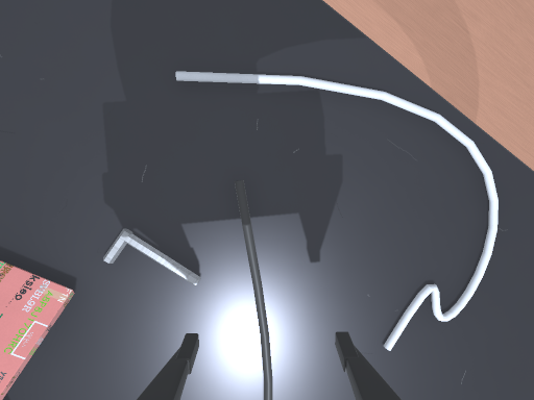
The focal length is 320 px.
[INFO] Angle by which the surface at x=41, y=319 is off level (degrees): 38
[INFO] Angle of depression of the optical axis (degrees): 81
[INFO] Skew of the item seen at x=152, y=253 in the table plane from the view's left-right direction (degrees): 36
